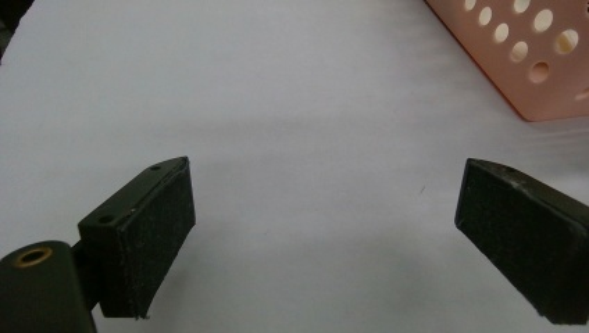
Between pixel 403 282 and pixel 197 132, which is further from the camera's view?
pixel 197 132

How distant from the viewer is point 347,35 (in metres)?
0.214

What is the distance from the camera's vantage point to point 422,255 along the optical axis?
0.126 meters

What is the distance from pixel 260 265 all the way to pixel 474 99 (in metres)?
0.159

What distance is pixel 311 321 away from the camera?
0.362ft

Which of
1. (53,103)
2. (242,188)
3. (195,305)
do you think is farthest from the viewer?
(53,103)

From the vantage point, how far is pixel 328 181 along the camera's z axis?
14.5 cm

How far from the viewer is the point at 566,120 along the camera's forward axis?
0.175m

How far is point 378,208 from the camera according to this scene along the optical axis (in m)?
0.138

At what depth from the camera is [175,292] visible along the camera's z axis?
114mm

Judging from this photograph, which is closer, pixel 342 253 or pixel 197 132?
pixel 342 253

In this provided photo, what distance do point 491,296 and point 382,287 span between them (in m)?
0.043

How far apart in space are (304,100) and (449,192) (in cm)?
9.0

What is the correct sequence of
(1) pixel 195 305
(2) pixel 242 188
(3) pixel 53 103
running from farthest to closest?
1. (3) pixel 53 103
2. (2) pixel 242 188
3. (1) pixel 195 305

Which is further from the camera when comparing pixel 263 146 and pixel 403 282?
pixel 263 146

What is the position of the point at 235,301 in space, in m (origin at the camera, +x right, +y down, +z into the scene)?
(-0.022, 0.051, 0.113)

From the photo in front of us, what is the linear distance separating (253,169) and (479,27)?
17.2 centimetres

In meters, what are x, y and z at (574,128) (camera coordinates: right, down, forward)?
(0.160, -0.022, 0.171)

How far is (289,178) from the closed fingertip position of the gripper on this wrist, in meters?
0.034

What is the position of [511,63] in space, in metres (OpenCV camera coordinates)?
(0.125, -0.060, 0.172)

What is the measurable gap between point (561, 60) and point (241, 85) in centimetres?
16.6

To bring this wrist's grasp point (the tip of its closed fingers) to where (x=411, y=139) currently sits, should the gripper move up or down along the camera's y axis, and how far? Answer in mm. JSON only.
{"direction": "up", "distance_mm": 22}

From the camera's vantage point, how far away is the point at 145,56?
0.630ft

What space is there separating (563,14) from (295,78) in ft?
0.446

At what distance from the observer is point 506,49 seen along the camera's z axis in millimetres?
175

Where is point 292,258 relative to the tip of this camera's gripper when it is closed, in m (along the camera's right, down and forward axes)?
(-0.011, 0.030, 0.009)

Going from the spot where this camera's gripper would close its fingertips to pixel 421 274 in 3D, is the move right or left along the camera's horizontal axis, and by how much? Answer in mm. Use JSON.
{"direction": "right", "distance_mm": 42}
